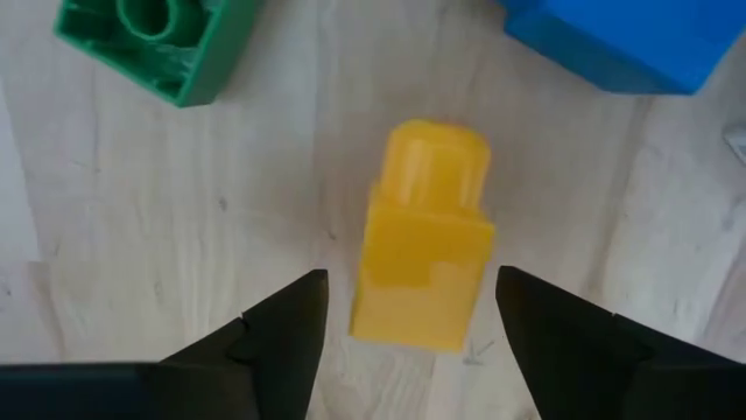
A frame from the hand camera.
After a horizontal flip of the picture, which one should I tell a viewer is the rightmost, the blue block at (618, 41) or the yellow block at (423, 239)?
the yellow block

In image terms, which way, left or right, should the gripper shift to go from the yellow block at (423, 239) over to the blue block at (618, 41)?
right

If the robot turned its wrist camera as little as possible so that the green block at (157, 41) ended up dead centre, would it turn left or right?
left

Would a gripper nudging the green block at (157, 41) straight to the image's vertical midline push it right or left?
right

